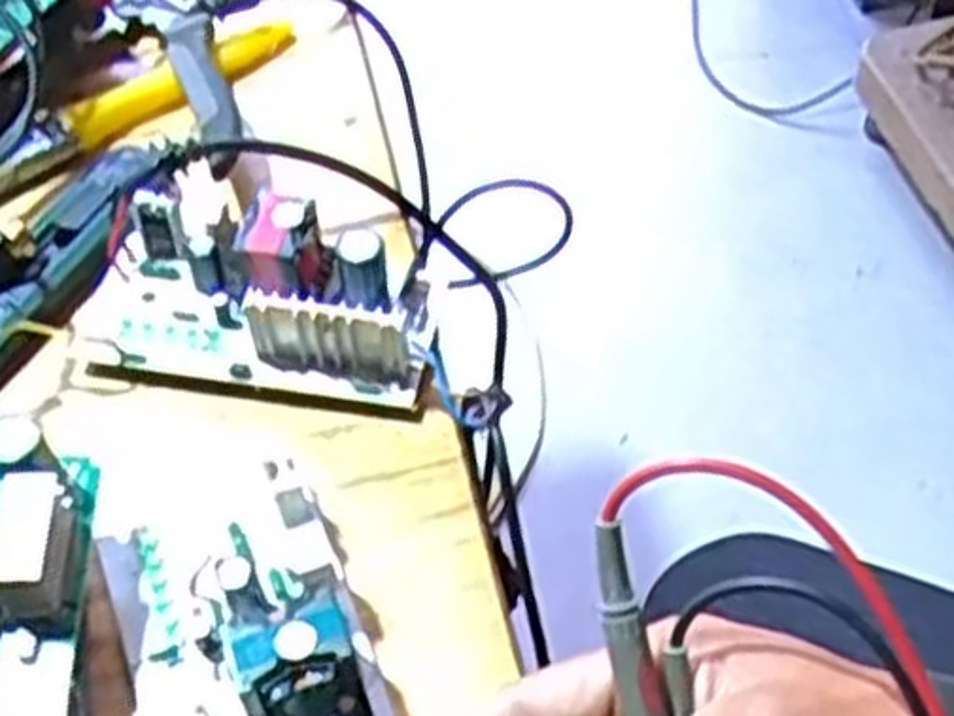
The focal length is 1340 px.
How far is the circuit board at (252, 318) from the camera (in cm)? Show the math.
Edges: (76, 318), (426, 366)
True size ≈ 13.1 cm
Size in the image = √((426 - 76)² + (366 - 318)²) = 353 px
Distance = focal length × true size / size in the image = 1340 × 13.1 / 353 = 49.7 cm
